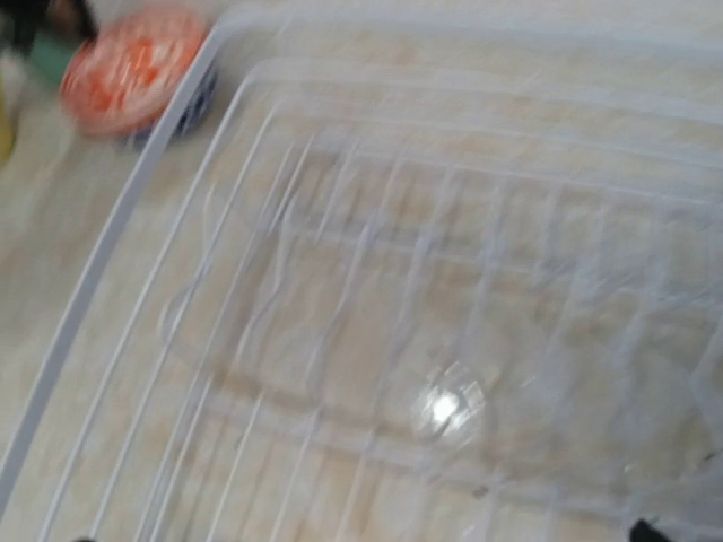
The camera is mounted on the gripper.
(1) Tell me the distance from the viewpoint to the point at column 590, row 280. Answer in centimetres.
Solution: approx. 30.0 centimetres
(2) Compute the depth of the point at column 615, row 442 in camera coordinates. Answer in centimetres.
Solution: approx. 26.0 centimetres
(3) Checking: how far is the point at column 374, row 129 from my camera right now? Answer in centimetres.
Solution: approx. 37.8 centimetres
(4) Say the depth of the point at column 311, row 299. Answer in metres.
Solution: approx. 0.332 metres
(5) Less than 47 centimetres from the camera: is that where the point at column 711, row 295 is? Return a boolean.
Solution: true
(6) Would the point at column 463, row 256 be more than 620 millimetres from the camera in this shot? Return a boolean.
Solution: false
